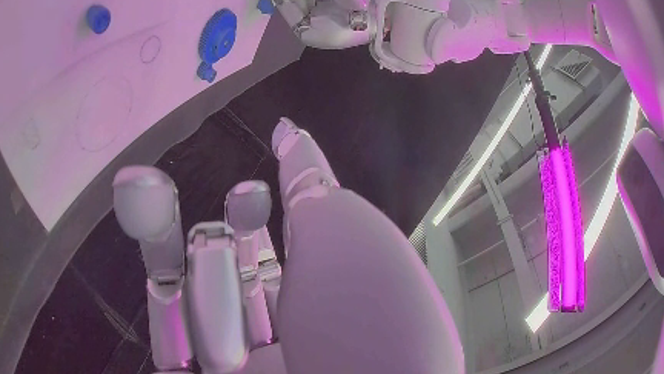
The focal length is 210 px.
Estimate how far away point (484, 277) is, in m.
2.027
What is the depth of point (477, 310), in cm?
200.4
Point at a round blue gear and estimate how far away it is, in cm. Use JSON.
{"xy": [217, 36], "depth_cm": 19.6}
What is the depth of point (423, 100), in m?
0.983
